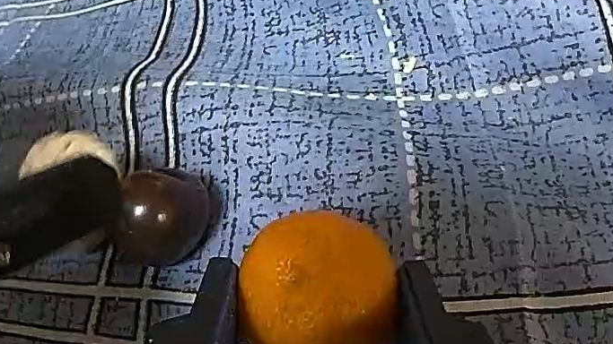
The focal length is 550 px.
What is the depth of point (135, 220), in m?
0.132
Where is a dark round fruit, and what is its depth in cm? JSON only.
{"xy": [162, 218], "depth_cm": 13.3}
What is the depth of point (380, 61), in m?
0.179
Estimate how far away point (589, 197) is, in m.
0.133
